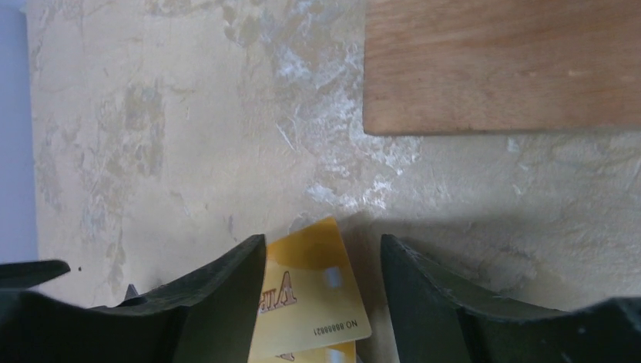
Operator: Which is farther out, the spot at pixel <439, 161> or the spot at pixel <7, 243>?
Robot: I think the spot at pixel <7, 243>.
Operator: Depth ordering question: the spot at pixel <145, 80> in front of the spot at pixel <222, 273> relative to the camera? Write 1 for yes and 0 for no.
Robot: 0
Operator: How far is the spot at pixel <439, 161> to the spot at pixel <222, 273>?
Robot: About 3.7 inches.
